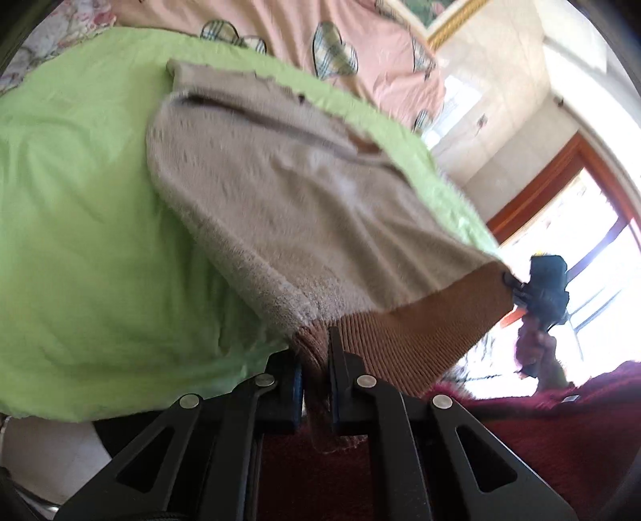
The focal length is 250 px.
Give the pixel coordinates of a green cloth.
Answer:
(80, 241)

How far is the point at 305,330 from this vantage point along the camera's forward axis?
102 millimetres

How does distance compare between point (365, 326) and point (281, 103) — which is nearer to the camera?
point (365, 326)

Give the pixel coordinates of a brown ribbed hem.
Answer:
[405, 337]

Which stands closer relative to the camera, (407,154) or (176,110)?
(176,110)

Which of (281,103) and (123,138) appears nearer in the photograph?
(123,138)

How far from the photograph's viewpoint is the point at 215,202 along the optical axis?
7.00 inches

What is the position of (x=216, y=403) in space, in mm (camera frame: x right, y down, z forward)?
(-32, 44, 68)

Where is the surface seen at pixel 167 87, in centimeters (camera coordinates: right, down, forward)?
(-21.3, -26.3, 23.6)

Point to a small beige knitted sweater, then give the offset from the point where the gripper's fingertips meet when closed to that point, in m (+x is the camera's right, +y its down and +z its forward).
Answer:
[281,192], offset (-0.033, -0.109, 0.101)

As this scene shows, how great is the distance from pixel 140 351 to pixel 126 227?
8.2 centimetres

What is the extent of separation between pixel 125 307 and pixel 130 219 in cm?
6.2

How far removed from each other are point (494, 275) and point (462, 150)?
1.700 meters

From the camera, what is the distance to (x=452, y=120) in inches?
46.49

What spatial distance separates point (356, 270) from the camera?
0.206 m

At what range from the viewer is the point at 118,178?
0.135 m

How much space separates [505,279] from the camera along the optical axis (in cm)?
26.5

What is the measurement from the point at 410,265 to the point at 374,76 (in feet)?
2.579

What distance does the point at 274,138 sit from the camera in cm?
30.0

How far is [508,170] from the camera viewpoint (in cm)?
148.9
